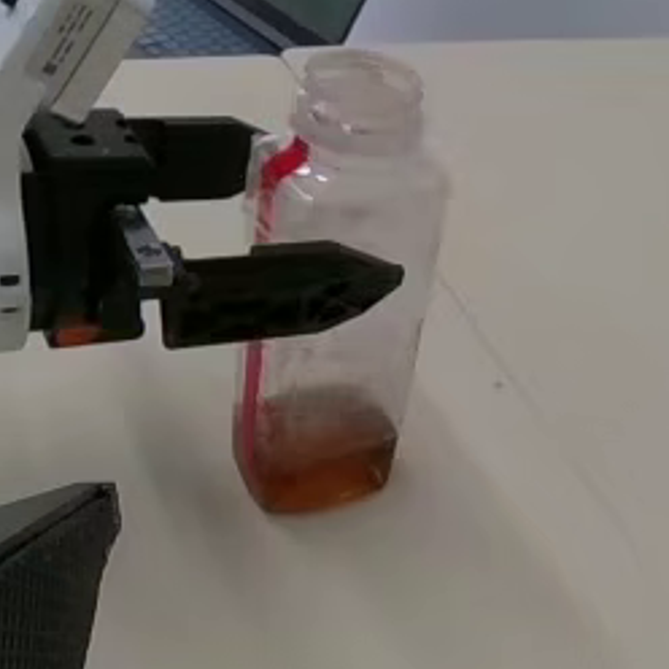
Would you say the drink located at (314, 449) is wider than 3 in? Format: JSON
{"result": false}
